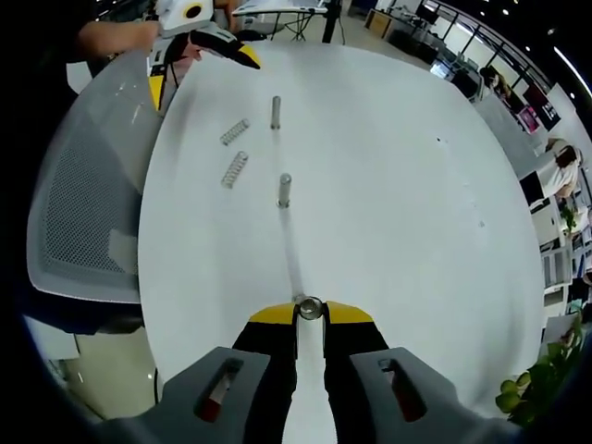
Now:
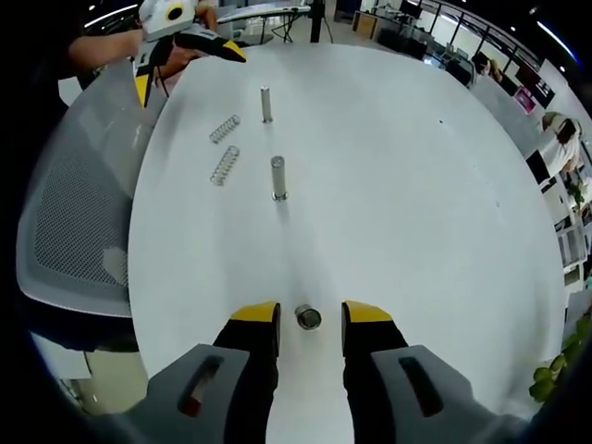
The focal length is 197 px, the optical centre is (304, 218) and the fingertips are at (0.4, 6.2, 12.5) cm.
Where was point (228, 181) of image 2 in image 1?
[236, 184]
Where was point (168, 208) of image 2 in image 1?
[178, 207]
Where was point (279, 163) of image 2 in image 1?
[287, 180]
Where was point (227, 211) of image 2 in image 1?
[234, 213]
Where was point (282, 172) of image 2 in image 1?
[288, 187]
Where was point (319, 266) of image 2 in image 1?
[313, 270]
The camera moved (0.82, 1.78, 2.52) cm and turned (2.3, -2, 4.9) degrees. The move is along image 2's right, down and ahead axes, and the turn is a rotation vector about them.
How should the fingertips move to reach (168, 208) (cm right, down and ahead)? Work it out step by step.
In image 1: (178, 207)
Lens distortion: too large to triangulate
Depth ≈ 19.4 cm
Right of the camera ≈ -16.2 cm
Down from the camera ≈ -1.2 cm
Offset = (right, down, depth) − fingertips = (-16.2, -1.2, 19.4) − (0.4, 6.2, 12.5) = (-16.6, -7.4, 6.9) cm
Between the fingers? no
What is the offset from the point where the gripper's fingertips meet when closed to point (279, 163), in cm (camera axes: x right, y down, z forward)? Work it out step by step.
In image 1: (287, 180)
Lens distortion: small
Corrected for the turn = (287, 180) rotated by (-2.3, 2, -4.9) degrees = (291, 190)
Parallax in y = 190 − 163 = 27 px
Pixels from centre = 190 − 218 = -28 px
Depth = (focal length × move down − pixels from centre × move ahead) ÷ parallax = (197 × 1.78 − (-28) × 2.52) ÷ 27 = (350.66 − (-70.56)) ÷ 27 = 421.22 ÷ 27 = 15.6 cm
Right of the camera = (x − centre x) × depth ÷ focal length = (279 − 304) × 15.6 ÷ 197 = -2.0 cm
Down from the camera = (y − centre y) × depth ÷ focal length = (163 − 218) × 15.6 ÷ 197 = -4.4 cm
Offset = (right, down, depth) − fingertips = (-2.0, -4.4, 15.6) − (0.4, 6.2, 12.5) = (-2.4, -10.6, 3.1) cm
Between the fingers? no
